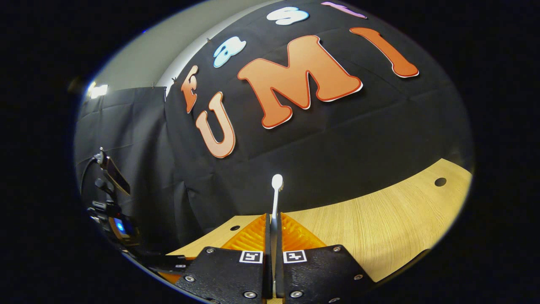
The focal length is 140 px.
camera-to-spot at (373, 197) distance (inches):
13.2
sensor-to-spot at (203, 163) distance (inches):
28.8
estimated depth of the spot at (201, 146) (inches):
28.1
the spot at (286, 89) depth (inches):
15.2
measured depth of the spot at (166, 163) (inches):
30.2
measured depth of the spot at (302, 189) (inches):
18.9
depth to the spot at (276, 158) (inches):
19.4
